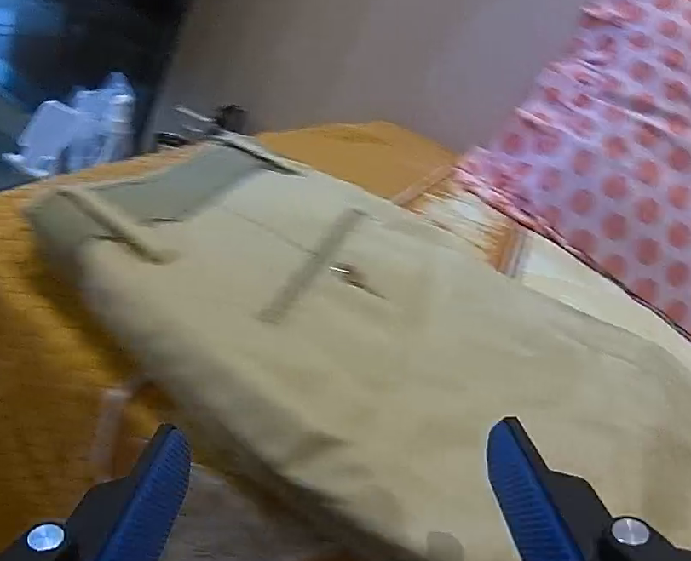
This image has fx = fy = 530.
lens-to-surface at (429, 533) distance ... 124 mm
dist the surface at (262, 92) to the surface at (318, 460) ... 701 mm
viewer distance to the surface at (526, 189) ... 540 mm
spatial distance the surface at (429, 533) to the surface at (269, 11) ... 750 mm
